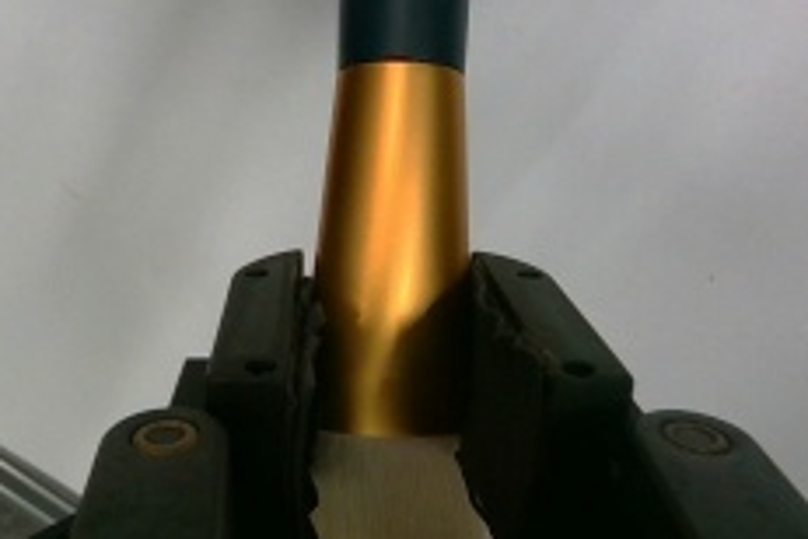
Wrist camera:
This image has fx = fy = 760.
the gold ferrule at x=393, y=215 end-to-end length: 48 millimetres.
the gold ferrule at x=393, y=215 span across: 20 millimetres.
